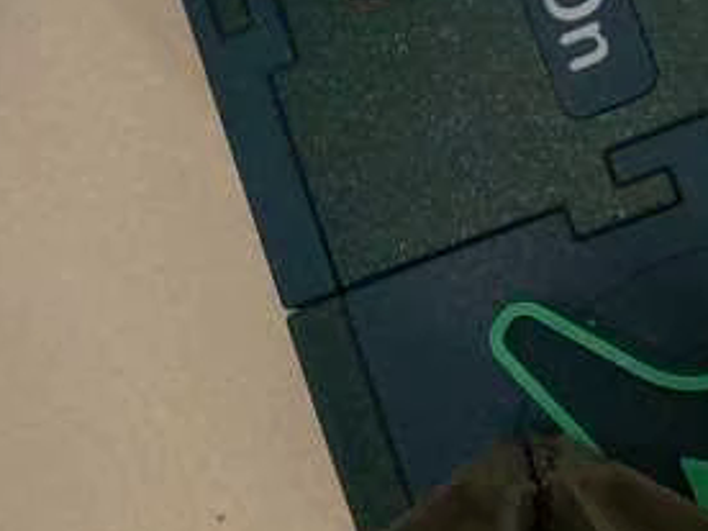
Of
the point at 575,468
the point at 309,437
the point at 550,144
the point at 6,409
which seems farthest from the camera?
the point at 6,409

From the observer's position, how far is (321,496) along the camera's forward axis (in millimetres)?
243

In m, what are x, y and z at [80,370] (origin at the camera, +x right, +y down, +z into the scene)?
(-0.063, 0.025, 0.264)

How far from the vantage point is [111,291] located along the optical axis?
26.2 centimetres

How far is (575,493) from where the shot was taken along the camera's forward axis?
112 millimetres

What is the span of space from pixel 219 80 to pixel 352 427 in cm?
6.1

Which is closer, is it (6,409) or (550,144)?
(550,144)

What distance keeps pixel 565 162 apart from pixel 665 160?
0.049ft

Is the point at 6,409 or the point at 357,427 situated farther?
the point at 6,409

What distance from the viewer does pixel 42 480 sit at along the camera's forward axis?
0.267 metres

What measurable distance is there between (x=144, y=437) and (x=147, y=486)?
0.037ft

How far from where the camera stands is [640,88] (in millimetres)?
160

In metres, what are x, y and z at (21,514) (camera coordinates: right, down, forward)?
(-0.078, 0.059, 0.268)

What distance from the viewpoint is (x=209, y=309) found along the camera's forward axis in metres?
0.254

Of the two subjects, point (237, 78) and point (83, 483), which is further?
point (83, 483)

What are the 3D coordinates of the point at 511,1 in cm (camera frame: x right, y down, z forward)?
(2.5, -4.1, 16.7)

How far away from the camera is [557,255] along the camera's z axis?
164mm

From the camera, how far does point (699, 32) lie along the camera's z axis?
158 millimetres

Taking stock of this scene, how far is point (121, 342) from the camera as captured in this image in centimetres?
26.0

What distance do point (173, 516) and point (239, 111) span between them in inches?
4.45

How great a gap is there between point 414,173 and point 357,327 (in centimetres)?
2.6

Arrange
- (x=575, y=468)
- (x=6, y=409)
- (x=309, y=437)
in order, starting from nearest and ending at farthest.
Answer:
(x=575, y=468)
(x=309, y=437)
(x=6, y=409)
